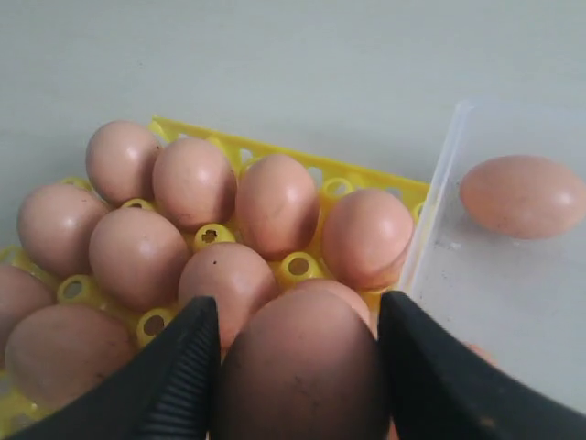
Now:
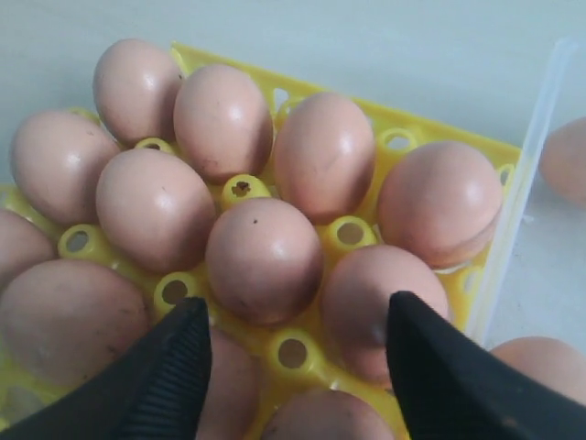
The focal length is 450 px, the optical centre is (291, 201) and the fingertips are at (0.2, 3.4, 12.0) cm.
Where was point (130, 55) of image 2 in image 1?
[116, 134]
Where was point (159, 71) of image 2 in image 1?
[140, 146]
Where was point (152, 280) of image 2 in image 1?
[134, 316]
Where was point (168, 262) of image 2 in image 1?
[148, 301]
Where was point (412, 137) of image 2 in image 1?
[348, 184]
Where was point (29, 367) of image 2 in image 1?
[31, 395]
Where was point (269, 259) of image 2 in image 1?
[228, 292]
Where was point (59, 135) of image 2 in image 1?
[58, 203]
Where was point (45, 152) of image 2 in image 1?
[46, 218]
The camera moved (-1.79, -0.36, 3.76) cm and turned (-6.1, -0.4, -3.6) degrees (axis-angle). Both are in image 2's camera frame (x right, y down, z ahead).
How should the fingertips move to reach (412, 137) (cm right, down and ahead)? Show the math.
Same point in image 1: (348, 184)
Lens distortion: small
Without the rotation = (348, 184) rotated by (6.1, 0.4, 3.6) degrees = (354, 139)
Parallax in x = 354 - 412 = -58 px
Pixels from centre = 354 - 291 = 63 px
Depth = (focal length × move right - pixels from centre × move ahead) / parallax = (450 × (-1.79) - 63 × 3.76) / (-58) = (-805.5 - 236.88) / (-58) = -1042.38 / (-58) = 18.0 cm
Right of the camera = (x - centre x) × depth / focal length = (412 - 291) × 18.0 / 450 = 4.8 cm
Down from the camera = (y - centre y) × depth / focal length = (137 - 201) × 18.0 / 450 = -2.6 cm
Offset = (right, down, depth) - fingertips = (4.8, -2.6, 18.0) - (0.2, 3.4, 12.0) = (4.6, -6.0, 6.0) cm
Between the fingers? no
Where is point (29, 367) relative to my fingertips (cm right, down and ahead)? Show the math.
Same point in image 1: (31, 395)
Lens distortion: small
Without the rotation = (31, 395) rotated by (6.1, 0.4, 3.6) degrees = (35, 324)
Parallax in y = 324 - 367 = -43 px
Pixels from centre = 324 - 201 = 123 px
Depth = (focal length × move down - pixels from centre × move ahead) / parallax = (450 × (-0.36) - 123 × 3.76) / (-43) = (-162 - 462.48) / (-43) = -624.48 / (-43) = 14.5 cm
Right of the camera ≈ -8.3 cm
Down from the camera ≈ 5.3 cm
Offset = (right, down, depth) - fingertips = (-8.3, 5.3, 14.5) - (0.2, 3.4, 12.0) = (-8.5, 1.9, 2.5) cm
Between the fingers? no
